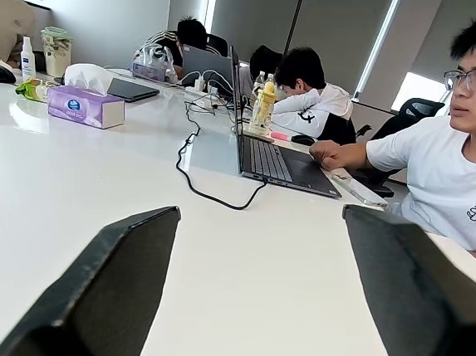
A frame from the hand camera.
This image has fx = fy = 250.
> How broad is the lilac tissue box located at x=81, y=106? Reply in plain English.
7.3 centimetres or so.
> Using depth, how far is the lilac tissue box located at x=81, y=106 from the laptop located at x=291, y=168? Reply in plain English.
Roughly 51.3 centimetres in a straight line.
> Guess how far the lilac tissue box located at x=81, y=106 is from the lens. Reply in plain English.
The depth is 56.3 centimetres.
